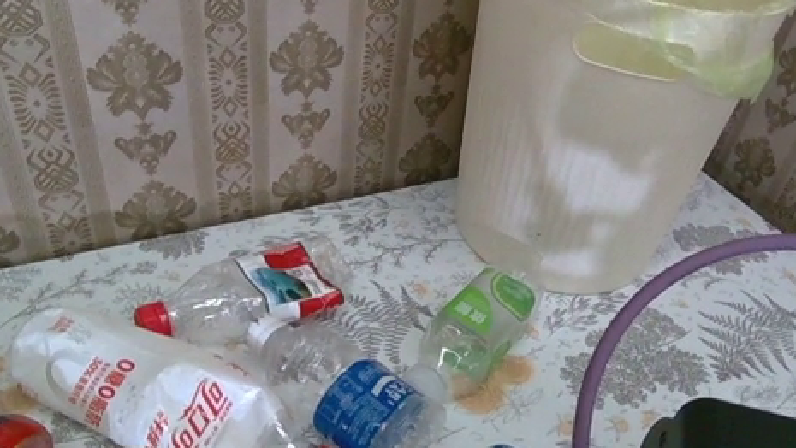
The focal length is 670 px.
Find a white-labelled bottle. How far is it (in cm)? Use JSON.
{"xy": [291, 282], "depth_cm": 55.3}
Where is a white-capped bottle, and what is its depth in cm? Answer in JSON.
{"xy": [370, 412], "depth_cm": 44.5}
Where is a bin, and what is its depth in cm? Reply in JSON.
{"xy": [625, 31], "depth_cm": 46.8}
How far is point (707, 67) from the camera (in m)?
0.487
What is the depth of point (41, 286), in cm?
54.3
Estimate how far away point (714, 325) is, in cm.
66.2
